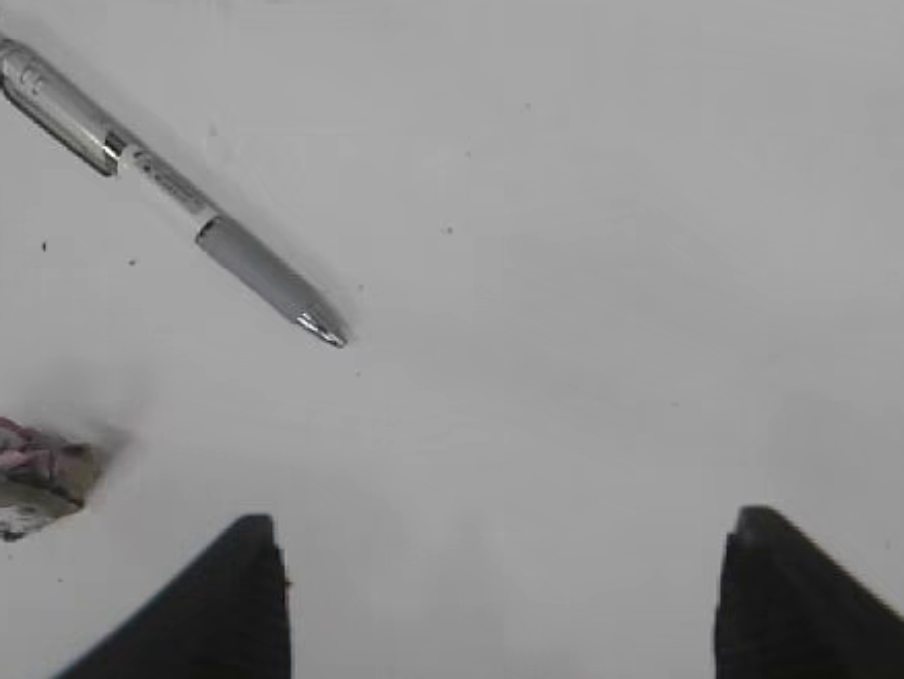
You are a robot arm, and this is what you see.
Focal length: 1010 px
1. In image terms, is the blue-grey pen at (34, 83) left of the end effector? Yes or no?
Yes
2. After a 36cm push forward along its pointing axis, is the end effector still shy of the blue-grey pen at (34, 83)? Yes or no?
No
